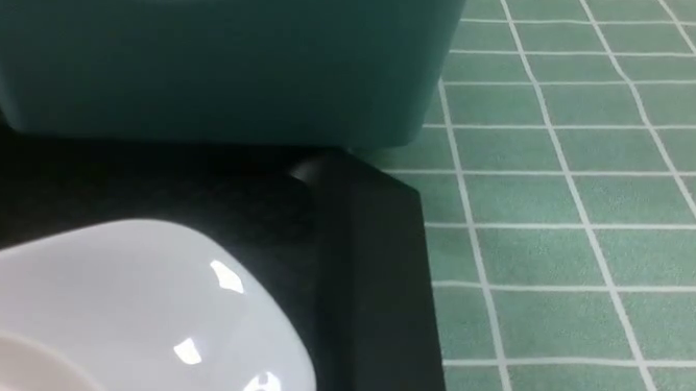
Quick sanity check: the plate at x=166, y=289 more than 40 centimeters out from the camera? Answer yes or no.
No

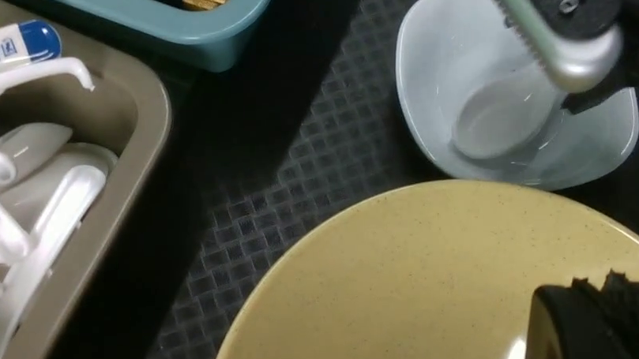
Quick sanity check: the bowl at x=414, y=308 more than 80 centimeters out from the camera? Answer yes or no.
No

